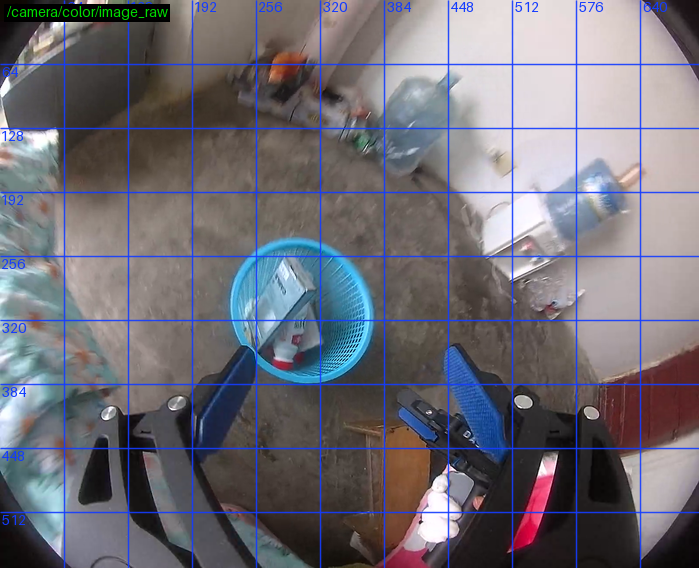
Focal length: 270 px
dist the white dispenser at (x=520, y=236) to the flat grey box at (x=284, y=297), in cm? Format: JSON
{"answer_cm": 104.4}
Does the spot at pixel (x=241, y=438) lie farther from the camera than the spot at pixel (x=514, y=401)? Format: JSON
{"answer": true}
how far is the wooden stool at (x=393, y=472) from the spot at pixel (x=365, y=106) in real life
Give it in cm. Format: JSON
{"answer_cm": 127.9}
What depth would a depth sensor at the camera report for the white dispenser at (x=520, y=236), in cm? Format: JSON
{"answer_cm": 100.1}
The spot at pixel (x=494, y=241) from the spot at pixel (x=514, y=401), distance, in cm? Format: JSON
{"answer_cm": 126.0}
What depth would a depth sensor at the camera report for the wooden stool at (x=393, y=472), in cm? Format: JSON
{"answer_cm": 42.0}
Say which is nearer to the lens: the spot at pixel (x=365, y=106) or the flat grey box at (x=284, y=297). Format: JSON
{"answer": "flat grey box at (x=284, y=297)"}
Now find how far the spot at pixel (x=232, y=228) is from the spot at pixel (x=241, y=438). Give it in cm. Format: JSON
{"answer_cm": 51.9}
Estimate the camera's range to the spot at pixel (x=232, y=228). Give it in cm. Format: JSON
{"answer_cm": 65.5}
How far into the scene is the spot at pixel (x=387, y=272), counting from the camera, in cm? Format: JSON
{"answer_cm": 83.8}
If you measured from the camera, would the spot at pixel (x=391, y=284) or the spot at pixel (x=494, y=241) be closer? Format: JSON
{"answer": "spot at pixel (x=391, y=284)"}
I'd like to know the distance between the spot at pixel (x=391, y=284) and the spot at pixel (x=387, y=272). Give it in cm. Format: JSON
{"answer_cm": 4.0}
